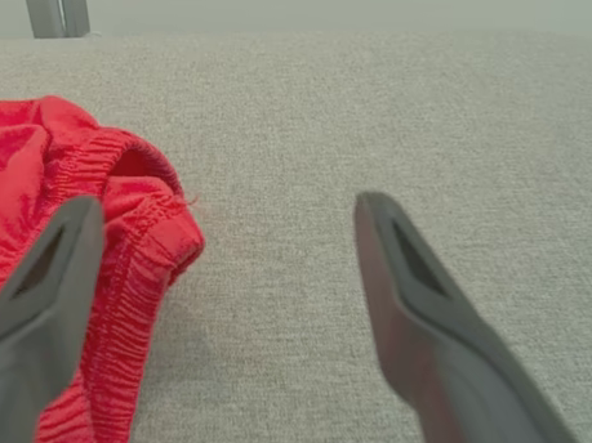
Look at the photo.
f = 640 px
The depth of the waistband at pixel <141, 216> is 18.0 cm.
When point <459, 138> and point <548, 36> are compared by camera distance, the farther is point <548, 36>.
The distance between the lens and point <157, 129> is 32.9 cm.
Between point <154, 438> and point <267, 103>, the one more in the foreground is point <154, 438>.
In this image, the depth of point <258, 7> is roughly 71.9 cm.
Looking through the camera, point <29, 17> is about 67.3 cm away.
